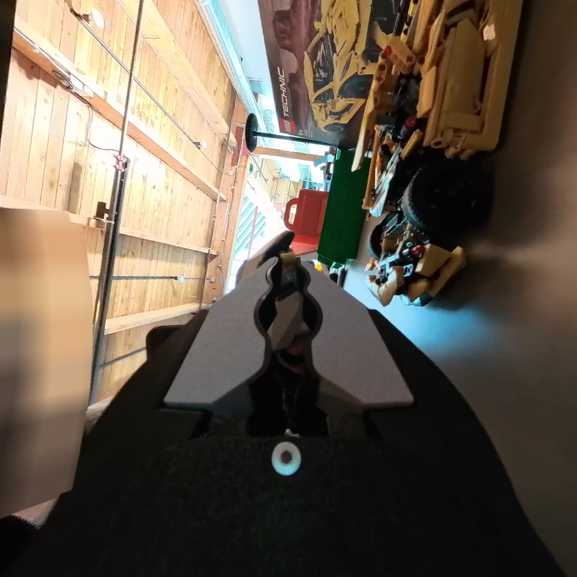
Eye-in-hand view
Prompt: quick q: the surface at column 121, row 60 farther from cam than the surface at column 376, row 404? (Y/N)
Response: Y

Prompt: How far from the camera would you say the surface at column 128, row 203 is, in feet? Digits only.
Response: 11.1

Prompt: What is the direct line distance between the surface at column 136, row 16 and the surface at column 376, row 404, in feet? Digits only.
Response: 14.9

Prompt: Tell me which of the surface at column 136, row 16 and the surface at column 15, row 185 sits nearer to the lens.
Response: surface at column 15, row 185

